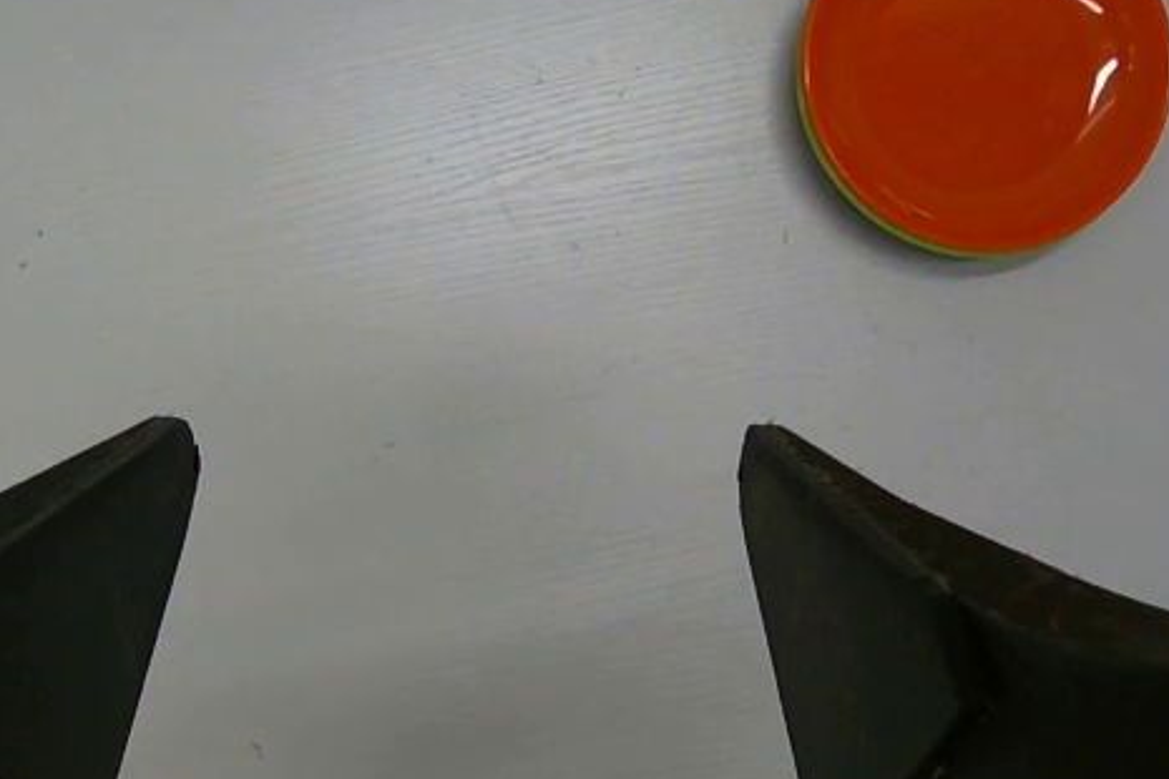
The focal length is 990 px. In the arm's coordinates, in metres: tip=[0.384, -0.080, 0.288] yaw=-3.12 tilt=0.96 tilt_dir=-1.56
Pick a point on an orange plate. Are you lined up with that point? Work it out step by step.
Orange plate: pixel (986, 49)
Where the gripper would land, going straight down: (482, 419)
Gap right in the image: about 0.211 m
Gap up in the image: about 0.156 m
Image right, in the arm's axes = (cos(yaw), sin(yaw)) = (cos(-3.12), sin(-3.12)) = (-1.000, -0.022)
Image up, in the arm's axes = (-sin(yaw), cos(yaw)) = (0.022, -1.000)
Move = gap right * image right + gap up * image up = 0.211 * (-1.000, -0.022) + 0.156 * (0.022, -1.000) = (-0.208, -0.161) m
Target = tip + move = (0.384, -0.080) + (-0.208, -0.161) = (0.176, -0.241) m
Length of the move = sqrt((-0.208)^2 + (-0.161)^2) = 0.263 m
Lined up (within 0.02 m)? 0.263 >= 0.02, so no
